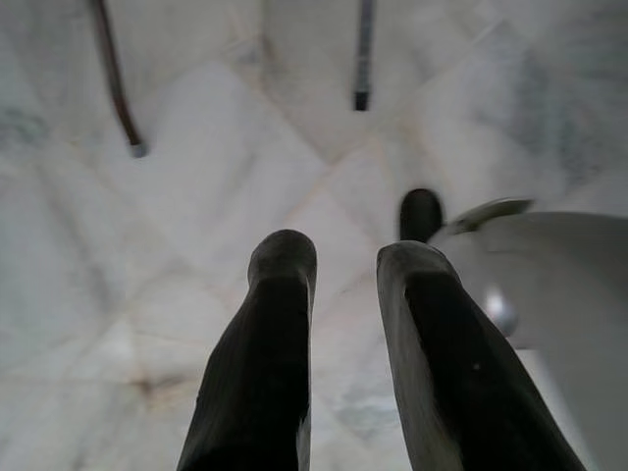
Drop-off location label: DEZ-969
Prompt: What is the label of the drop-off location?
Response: The drop-off location label is DEZ-969.

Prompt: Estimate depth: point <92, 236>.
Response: It's roughly 691 millimetres from the lens.

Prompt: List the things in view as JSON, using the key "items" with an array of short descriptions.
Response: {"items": ["two dark gripper fingers", "pale marble-like tiled floor", "thin brownish leg or rod", "thin grey leg or rod", "dark rounded object", "large grey curved object"]}

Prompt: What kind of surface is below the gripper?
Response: A pale, marble-like tiled floor

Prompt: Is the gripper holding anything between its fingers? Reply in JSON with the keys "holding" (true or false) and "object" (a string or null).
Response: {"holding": false, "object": null}

